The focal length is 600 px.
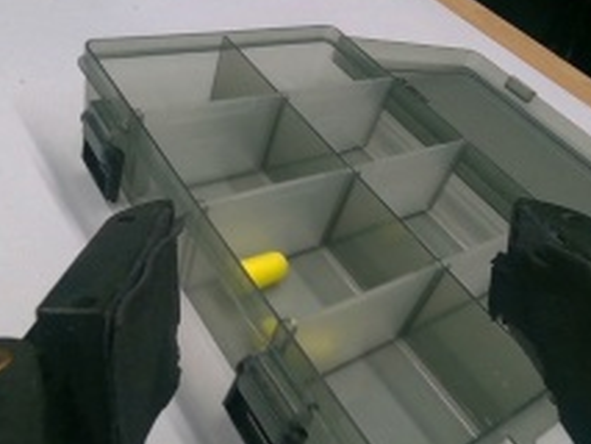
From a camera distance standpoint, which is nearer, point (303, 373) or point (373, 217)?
point (303, 373)

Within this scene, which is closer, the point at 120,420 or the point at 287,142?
the point at 120,420

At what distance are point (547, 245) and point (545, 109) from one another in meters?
0.32

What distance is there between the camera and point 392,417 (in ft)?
0.65

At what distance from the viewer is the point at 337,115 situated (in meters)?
0.27

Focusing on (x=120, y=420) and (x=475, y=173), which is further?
(x=475, y=173)

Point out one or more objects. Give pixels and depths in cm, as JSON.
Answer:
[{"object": "box", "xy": [356, 231], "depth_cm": 22.7}]

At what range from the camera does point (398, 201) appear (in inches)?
10.04

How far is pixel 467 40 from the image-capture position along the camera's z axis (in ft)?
1.45

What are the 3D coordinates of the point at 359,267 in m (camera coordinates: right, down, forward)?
(0.024, 0.017, 0.231)

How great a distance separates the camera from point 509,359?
17.9 centimetres

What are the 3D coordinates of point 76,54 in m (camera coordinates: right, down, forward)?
(-0.112, -0.086, 0.302)

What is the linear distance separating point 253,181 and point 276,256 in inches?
2.17

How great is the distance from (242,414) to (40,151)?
0.14m

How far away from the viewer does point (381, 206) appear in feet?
0.70

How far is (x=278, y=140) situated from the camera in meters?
0.25

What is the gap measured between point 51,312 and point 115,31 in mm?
293

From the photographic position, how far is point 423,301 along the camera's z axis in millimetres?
203
